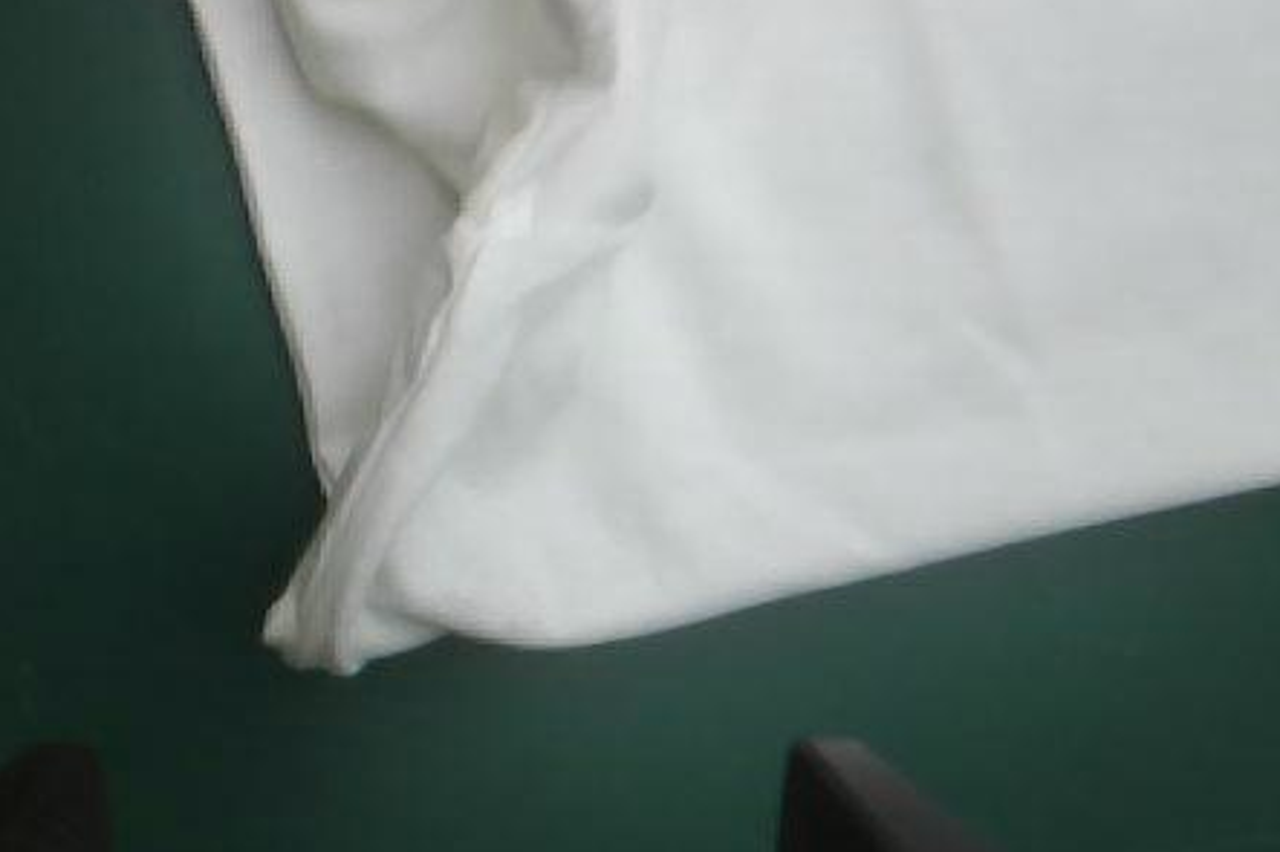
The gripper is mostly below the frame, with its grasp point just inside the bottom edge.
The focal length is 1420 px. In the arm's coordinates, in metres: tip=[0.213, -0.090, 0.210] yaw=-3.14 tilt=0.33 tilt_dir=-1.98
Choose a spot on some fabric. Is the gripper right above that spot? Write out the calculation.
Fabric: at (905, 209)
Where the gripper would land: (366, 640)
Error right in the picture ≈ 0.104 m
Error up in the picture ≈ 0.067 m
Picture right, in the arm's axes = (cos(yaw), sin(yaw)) = (cos(-3.14), sin(-3.14)) = (-1.000, -0.002)
Picture up, in the arm's axes = (-sin(yaw), cos(yaw)) = (0.002, -1.000)
Move = error right * picture right + error up * picture up = 0.104 * (-1.000, -0.002) + 0.067 * (0.002, -1.000) = (-0.104, -0.067) m
New position = tip + move = (0.213, -0.090) + (-0.104, -0.067) = (0.109, -0.157) m
Length of the move = sqrt((-0.104)^2 + (-0.067)^2) = 0.124 m
Lined up (within 0.02 m)? 0.124 >= 0.02, so no
